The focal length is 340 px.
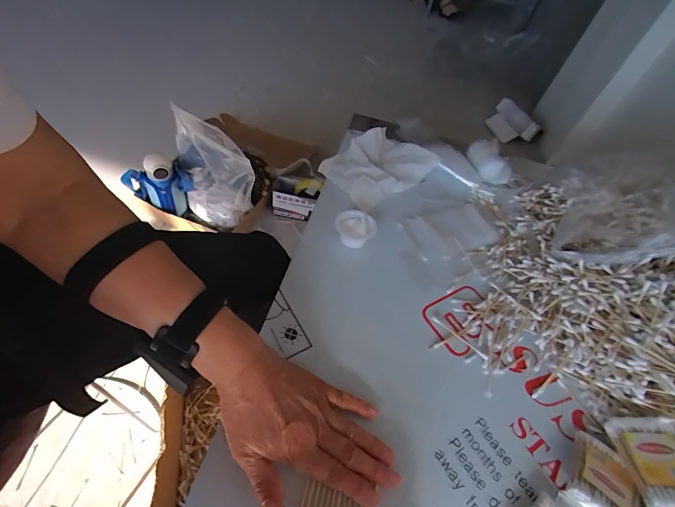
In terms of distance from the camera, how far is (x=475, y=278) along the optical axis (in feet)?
1.499

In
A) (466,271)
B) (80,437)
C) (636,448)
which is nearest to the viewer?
(636,448)

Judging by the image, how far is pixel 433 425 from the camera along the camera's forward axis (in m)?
0.340

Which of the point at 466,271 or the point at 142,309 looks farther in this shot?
the point at 466,271

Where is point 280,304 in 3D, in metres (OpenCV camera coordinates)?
(-0.067, 0.059, 0.401)

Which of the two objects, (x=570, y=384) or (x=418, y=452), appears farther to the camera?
(x=570, y=384)

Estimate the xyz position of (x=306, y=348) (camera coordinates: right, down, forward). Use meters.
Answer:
(-0.034, 0.103, 0.373)

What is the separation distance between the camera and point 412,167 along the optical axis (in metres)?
0.579

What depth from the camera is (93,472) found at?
635 millimetres

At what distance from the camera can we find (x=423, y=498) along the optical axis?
30.3 cm

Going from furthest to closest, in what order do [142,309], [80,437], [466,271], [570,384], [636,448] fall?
[80,437] → [466,271] → [570,384] → [636,448] → [142,309]

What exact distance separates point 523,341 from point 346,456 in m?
0.252

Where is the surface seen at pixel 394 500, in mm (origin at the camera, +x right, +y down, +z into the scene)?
(50, 215, 299)

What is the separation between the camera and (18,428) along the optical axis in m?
0.315

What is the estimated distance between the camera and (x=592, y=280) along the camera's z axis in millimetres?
396

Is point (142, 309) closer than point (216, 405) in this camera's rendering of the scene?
Yes

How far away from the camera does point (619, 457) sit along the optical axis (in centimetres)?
32.5

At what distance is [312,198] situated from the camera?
3.333 ft

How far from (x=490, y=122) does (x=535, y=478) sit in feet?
5.668

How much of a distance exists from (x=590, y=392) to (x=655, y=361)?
0.068m

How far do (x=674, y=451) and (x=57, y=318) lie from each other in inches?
22.20

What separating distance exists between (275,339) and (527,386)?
280mm

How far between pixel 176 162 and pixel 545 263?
2.948ft
